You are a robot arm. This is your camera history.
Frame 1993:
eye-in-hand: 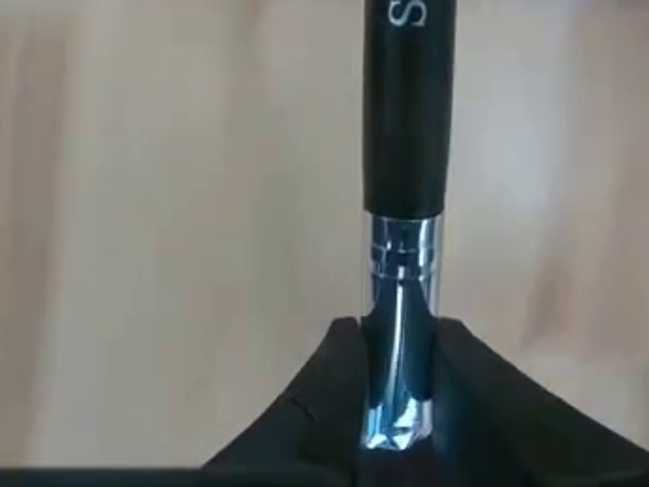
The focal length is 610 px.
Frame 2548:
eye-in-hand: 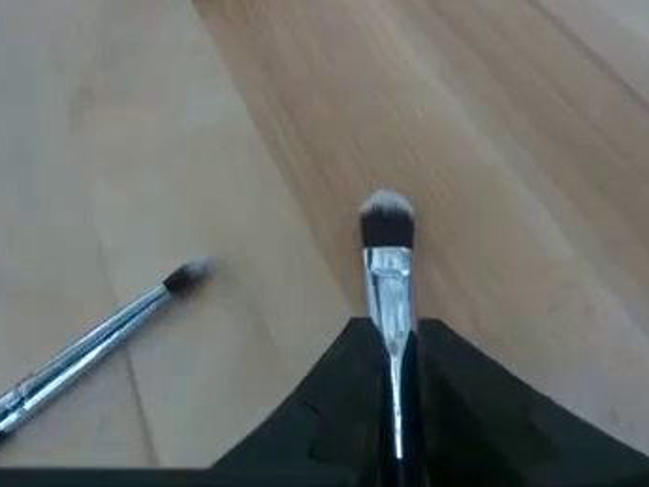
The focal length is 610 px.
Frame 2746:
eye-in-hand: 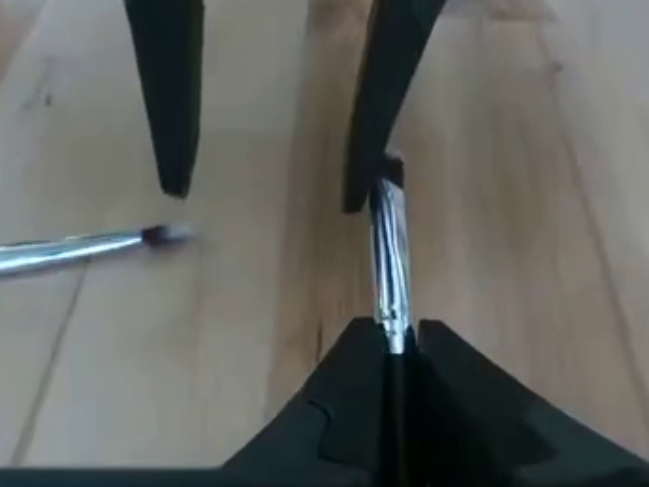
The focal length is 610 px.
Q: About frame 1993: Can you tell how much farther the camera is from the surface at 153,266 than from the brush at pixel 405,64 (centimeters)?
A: 9
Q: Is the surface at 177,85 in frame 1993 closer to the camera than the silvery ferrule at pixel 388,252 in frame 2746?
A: no
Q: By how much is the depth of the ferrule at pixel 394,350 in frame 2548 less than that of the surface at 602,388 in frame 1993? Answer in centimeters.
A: 8
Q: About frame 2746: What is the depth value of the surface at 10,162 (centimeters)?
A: 16
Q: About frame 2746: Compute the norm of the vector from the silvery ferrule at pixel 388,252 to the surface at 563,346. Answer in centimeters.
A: 4
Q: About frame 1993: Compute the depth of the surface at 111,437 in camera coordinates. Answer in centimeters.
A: 18
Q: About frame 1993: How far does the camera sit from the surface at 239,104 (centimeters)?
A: 17
